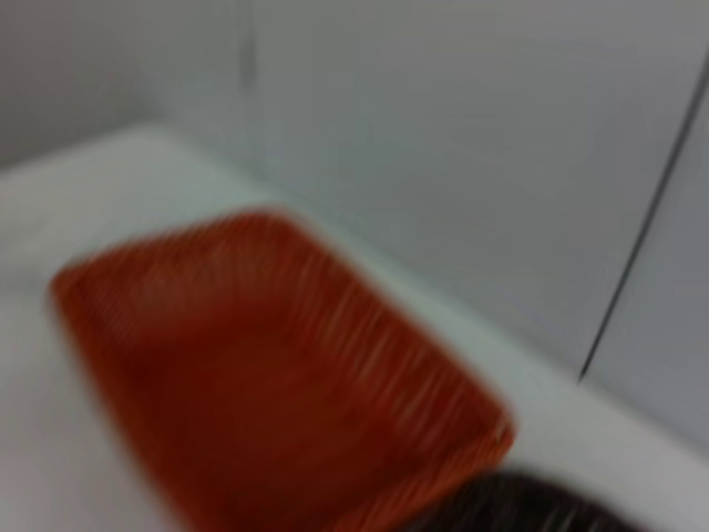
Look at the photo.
Query: Ranking the spot @ (521, 504) and the orange basket @ (278, 367) by distance from the camera, which comes out farther? Use a full sentence.
Result: Of the spot @ (521, 504) and the orange basket @ (278, 367), the one sitting further away is the orange basket.
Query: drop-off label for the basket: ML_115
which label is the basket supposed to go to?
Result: ML_115
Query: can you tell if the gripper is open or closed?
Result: no, can't tell from this view
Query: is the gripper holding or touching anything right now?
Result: i can't see it holding or touching anything in this photo.
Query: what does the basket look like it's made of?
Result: woven plastic or wicker, it seems
Query: What's the distance between the spot @ (521, 504) and the orange basket @ (278, 367)? Use a full sentence.
Result: Between the spot @ (521, 504) and the orange basket @ (278, 367), the distance is 216 mm.
